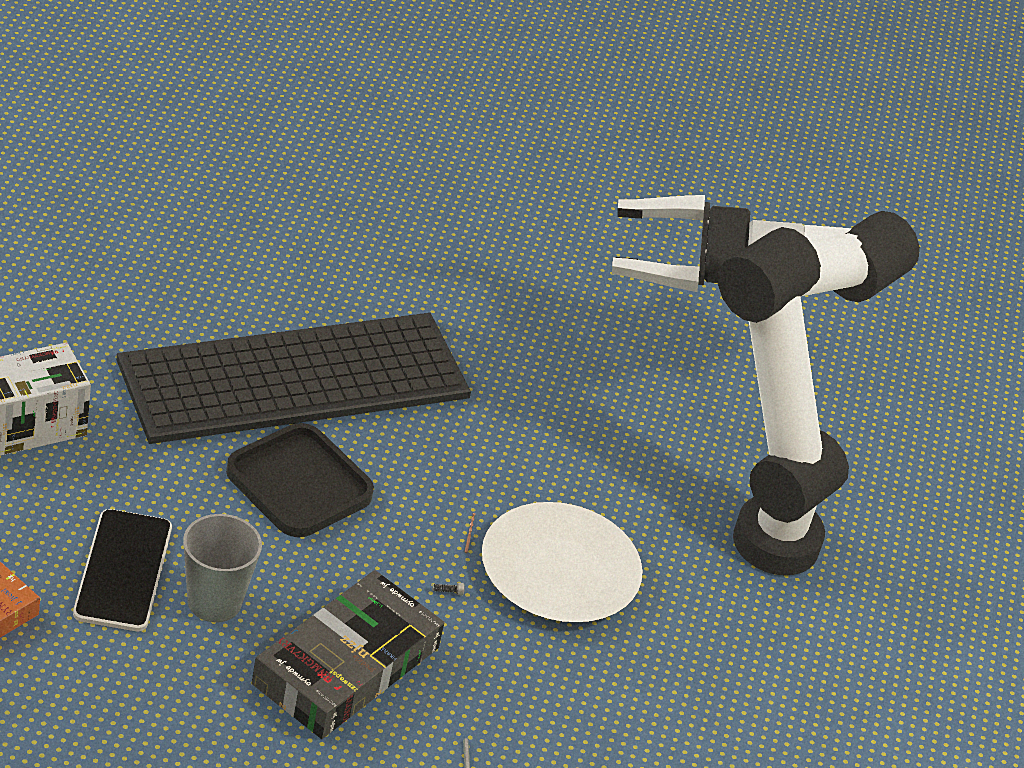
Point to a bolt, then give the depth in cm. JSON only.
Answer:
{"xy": [449, 588], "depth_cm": 259.9}

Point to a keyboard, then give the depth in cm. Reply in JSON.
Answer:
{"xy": [290, 377], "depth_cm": 277.2}

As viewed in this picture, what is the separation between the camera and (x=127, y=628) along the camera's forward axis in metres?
2.50

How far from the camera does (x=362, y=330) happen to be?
2.85 metres

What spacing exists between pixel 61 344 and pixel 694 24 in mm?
1120

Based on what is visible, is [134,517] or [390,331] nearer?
[134,517]

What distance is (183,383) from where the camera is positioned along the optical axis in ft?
8.98

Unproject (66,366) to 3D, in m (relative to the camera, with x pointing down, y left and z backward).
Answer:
(-0.018, 0.453, -2.644)

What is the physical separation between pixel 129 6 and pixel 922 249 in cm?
102.5

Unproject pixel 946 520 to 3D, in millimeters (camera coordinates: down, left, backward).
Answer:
(147, -469, -2807)

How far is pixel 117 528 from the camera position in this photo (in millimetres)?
2582

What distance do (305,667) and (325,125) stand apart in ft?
2.93

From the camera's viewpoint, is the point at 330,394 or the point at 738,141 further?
the point at 738,141

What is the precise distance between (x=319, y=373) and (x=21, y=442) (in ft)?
1.09

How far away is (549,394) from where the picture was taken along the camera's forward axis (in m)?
2.85

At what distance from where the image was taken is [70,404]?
103.82 inches

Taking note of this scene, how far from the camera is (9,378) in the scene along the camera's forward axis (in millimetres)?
2617

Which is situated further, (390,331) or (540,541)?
(390,331)

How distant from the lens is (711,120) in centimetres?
327.3
